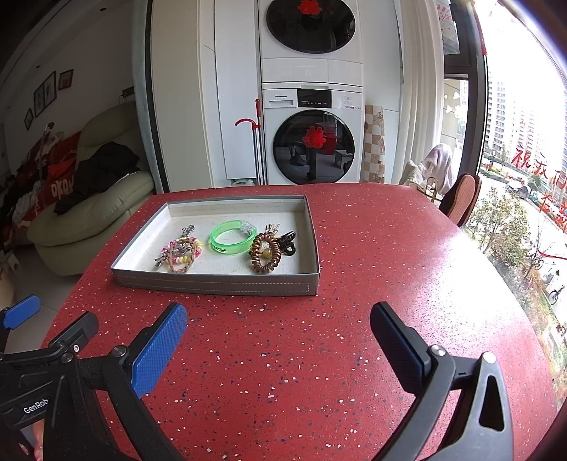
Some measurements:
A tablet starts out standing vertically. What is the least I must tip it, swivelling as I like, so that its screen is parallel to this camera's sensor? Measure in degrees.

around 33 degrees

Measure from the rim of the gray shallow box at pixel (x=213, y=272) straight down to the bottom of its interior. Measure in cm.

around 3 cm

